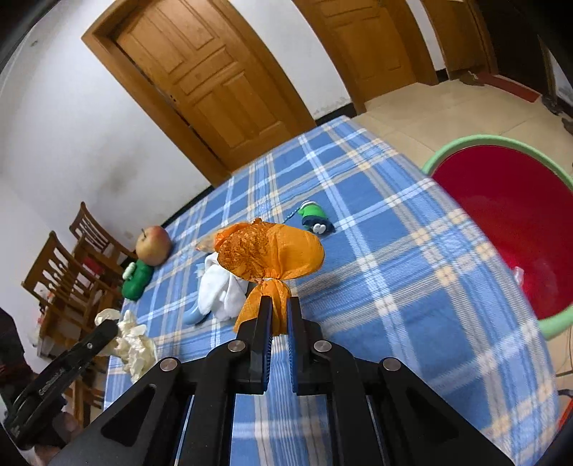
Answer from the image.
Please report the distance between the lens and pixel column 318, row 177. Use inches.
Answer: ~10.1in
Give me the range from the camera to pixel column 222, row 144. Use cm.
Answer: ~179.6cm
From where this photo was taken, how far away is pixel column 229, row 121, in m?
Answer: ~1.639m
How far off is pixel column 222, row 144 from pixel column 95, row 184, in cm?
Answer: ~128.3cm
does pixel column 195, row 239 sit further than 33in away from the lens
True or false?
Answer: false
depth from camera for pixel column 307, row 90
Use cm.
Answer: ~133.0cm
